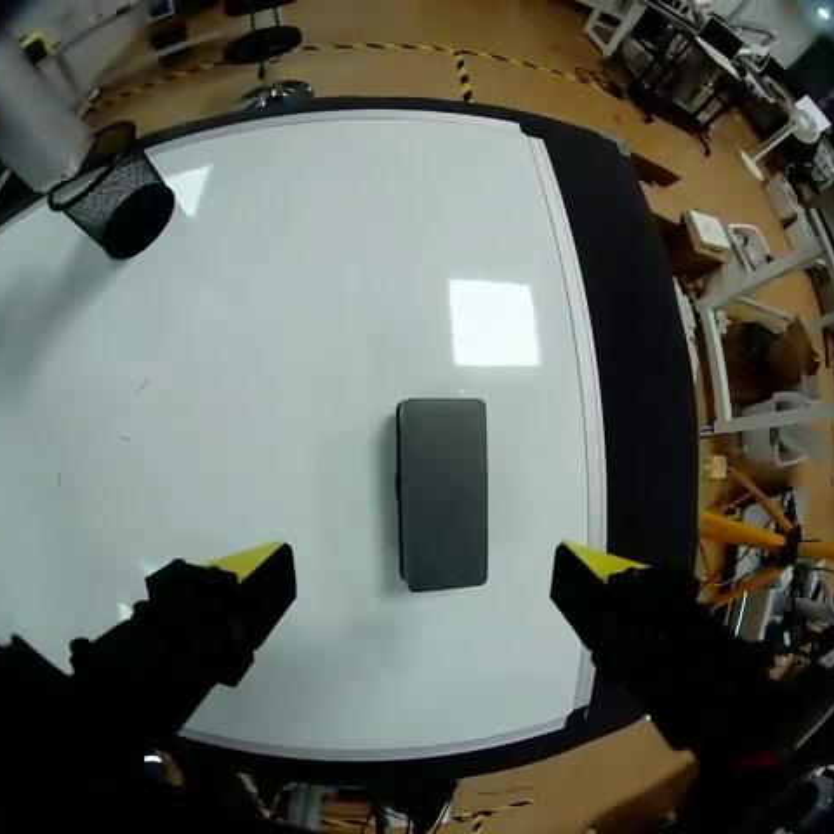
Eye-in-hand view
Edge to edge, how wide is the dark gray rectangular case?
1.9 in
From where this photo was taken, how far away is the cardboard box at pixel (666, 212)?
36.1 in
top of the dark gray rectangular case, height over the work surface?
1.8 in
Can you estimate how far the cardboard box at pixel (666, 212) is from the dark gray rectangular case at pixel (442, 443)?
53.2 in
